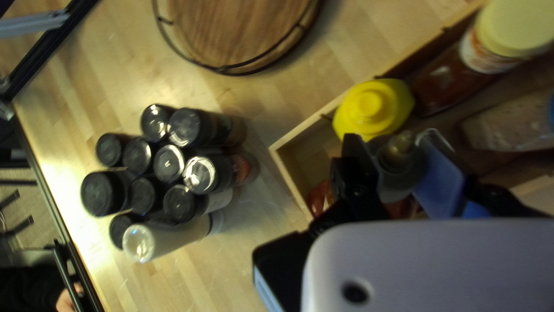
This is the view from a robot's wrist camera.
**Need to know if the point at (126, 288) is further from the camera than the point at (260, 216). Return a boolean.**
True

**Please report the distance between the lens and the point at (210, 129).**
Approximately 13.2 inches

**What's the camera's distance to the point at (60, 99)?**
Approximately 22.1 inches

**Could you estimate how far the point at (187, 158) is from the camera?**
Approximately 13.1 inches

**Could you estimate how far the point at (143, 89) is from the camera?**
Approximately 19.2 inches

**How far off is the point at (142, 201) from whoever took this picture?**
Approximately 14.0 inches

**Please compute the straight-line distance between the point at (260, 216) and the point at (210, 129).**
Approximately 5.9 inches

**how far the point at (142, 201) from the point at (60, 99)**
Approximately 13.9 inches

